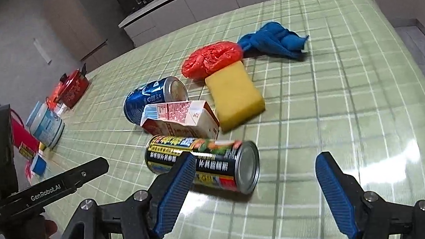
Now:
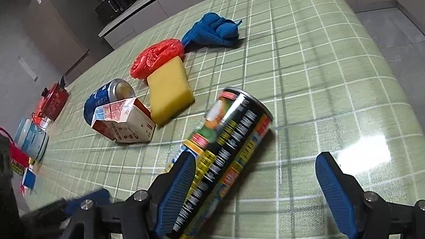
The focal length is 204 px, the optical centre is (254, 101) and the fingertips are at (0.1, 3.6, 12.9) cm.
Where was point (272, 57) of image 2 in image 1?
[340, 75]
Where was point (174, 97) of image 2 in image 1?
[247, 103]
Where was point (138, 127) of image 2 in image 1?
[206, 132]
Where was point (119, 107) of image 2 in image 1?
[181, 108]
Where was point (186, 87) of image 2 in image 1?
[259, 94]
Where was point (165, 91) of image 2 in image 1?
[233, 96]
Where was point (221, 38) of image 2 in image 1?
[288, 50]
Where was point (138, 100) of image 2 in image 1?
[206, 103]
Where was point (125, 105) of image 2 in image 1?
[191, 107]
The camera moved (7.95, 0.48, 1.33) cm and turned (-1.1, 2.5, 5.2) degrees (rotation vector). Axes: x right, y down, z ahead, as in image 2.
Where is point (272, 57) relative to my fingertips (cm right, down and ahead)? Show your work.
Match in image 1: (340, 75)
Lens distortion: too large to triangulate
Depth by eye ≈ 25.1 cm
Right of the camera = (x − centre x) × depth ÷ focal length = (272 − 254) × 25.1 ÷ 204 = 2.2 cm
Down from the camera = (y − centre y) × depth ÷ focal length = (57 − 101) × 25.1 ÷ 204 = -5.4 cm
From the fingertips = (right, down, depth) − fingertips = (2.2, -5.4, 25.1) − (0.1, 3.6, 12.9) = (2.1, -9.0, 12.2) cm
Would the fingertips close on that exact spot? no
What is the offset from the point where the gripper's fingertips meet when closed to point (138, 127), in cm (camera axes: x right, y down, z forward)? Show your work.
Match in image 1: (206, 132)
Lens distortion: too large to triangulate
Depth by eye ≈ 22.2 cm
Right of the camera ≈ -14.4 cm
Down from the camera ≈ 3.3 cm
From the fingertips = (right, down, depth) − fingertips = (-14.4, 3.3, 22.2) − (0.1, 3.6, 12.9) = (-14.5, -0.3, 9.3) cm
Would the fingertips close on that exact spot? no
